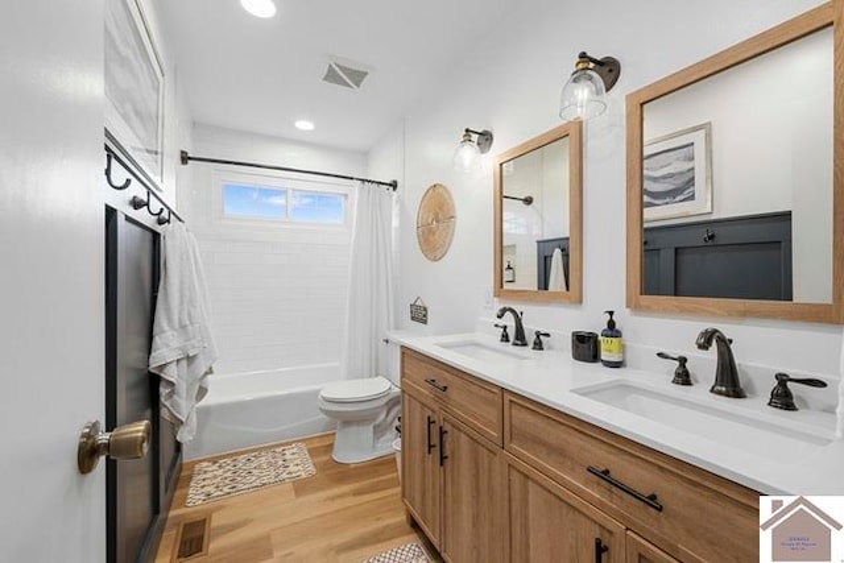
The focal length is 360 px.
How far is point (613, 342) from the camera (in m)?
1.289
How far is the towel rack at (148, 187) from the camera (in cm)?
131.5
